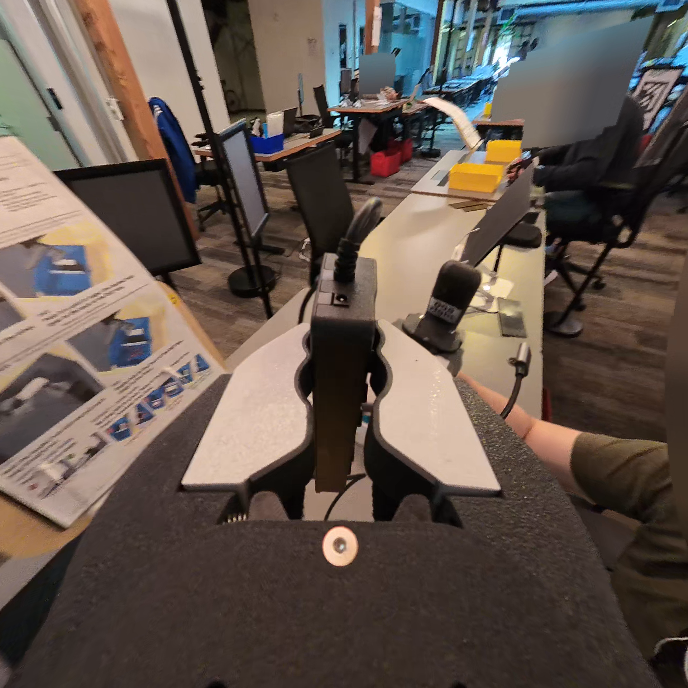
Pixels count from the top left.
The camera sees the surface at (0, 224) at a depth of 34 centimeters.
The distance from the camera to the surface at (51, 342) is 36 centimeters.
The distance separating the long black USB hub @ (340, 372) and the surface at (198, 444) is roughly 6 centimeters.
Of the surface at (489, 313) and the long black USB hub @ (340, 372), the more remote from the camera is the surface at (489, 313).
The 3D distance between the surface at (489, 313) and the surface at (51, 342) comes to 103 centimeters.
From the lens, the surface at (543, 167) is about 166 centimeters away.
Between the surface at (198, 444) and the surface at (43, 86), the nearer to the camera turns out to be the surface at (198, 444).
